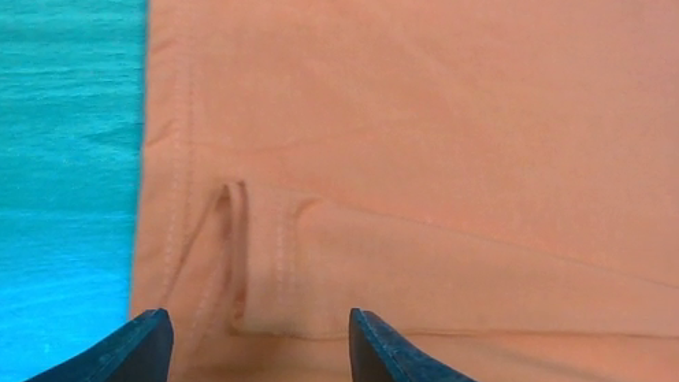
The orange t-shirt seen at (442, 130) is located 12 cm from the end effector's fingertips.
